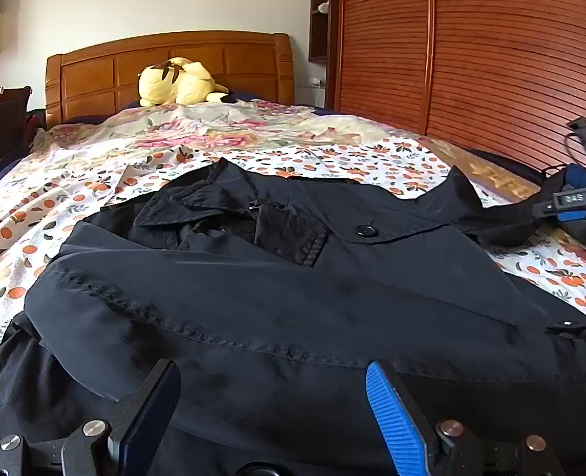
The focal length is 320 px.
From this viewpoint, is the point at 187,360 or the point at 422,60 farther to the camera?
the point at 422,60

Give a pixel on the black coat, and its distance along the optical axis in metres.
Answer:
(281, 301), 0.196 metres

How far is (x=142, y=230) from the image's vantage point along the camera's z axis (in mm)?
305

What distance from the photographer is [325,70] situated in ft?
6.440

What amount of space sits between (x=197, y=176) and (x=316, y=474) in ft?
1.419

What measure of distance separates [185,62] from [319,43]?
0.897m

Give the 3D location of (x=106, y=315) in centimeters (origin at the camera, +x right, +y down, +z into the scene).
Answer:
(-11.0, 4.3, 15.9)

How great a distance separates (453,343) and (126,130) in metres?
1.362

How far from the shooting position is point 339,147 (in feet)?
2.547

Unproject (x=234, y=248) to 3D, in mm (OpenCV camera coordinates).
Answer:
(-53, 9, 286)

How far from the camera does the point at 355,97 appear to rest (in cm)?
146.9

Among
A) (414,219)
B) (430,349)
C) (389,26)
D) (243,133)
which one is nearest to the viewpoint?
(430,349)

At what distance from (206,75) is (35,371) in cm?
156.3

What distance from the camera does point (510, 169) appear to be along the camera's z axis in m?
0.648

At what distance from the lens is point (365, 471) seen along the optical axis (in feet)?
0.344

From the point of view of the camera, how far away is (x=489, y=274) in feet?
0.820

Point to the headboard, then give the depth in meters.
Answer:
(178, 43), 1.464 meters

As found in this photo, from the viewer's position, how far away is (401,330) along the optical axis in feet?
0.608

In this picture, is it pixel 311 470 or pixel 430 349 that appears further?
pixel 430 349
